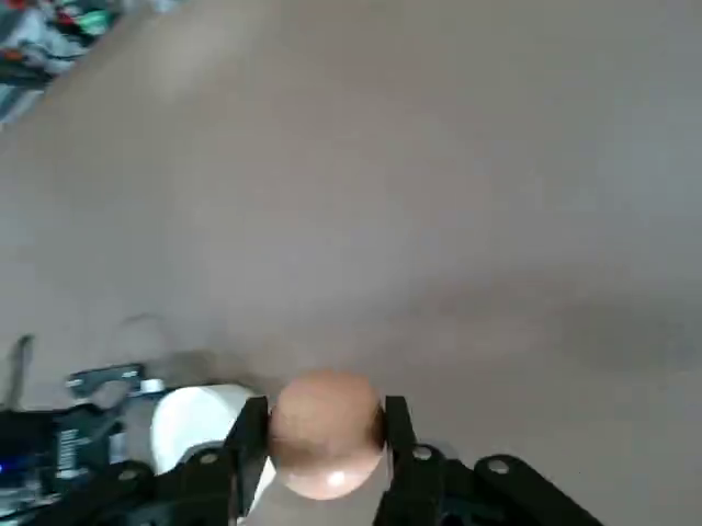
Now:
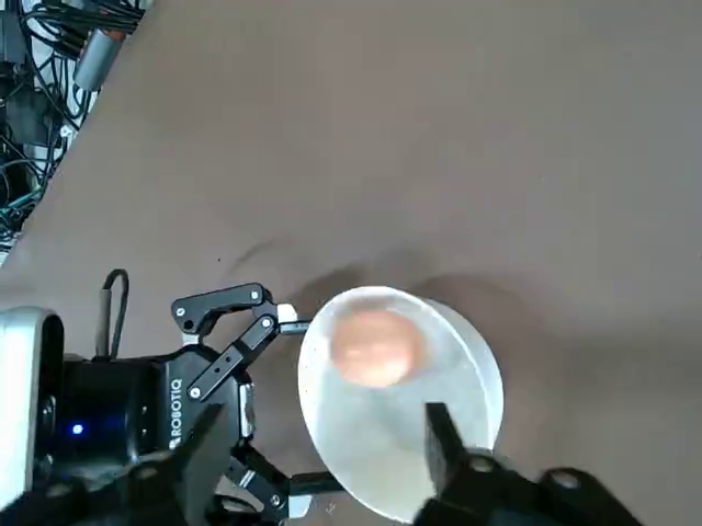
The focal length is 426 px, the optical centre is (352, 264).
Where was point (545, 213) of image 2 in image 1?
[324, 352]
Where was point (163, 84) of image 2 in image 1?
[81, 149]
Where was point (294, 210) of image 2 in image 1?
[181, 296]
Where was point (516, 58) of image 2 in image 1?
[318, 253]
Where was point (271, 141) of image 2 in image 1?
[168, 238]
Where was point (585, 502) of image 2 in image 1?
on the gripper
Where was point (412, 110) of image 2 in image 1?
[261, 258]
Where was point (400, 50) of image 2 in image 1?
[257, 215]
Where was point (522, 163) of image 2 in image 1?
[316, 318]
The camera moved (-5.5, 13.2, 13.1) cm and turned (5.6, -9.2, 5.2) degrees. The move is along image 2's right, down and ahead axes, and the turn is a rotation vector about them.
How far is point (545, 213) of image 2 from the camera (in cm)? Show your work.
In image 1: (324, 352)
Lens distortion: small
Without the rotation = (324, 352) rotated by (-5.6, 9.2, -5.2) degrees = (403, 396)
Parallax in y = 396 - 213 = 183 px
Pixels from centre = 396 - 264 = 132 px
Depth = (focal length × move down - pixels from centre × move ahead) / parallax = (426 × 13.2 - 132 × 13.1) / 183 = (5623.2 - 1729.2) / 183 = 3894 / 183 = 21.3 cm
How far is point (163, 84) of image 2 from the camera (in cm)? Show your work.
In image 1: (81, 149)
Lens distortion: small
Without the rotation = (81, 149) rotated by (-5.6, 9.2, -5.2) degrees = (166, 220)
Parallax in y = 220 - 84 = 136 px
Pixels from centre = 220 - 264 = -44 px
Depth = (focal length × move down - pixels from centre × move ahead) / parallax = (426 × 13.2 - (-44) × 13.1) / 136 = (5623.2 - (-576.4)) / 136 = 6199.6 / 136 = 45.6 cm
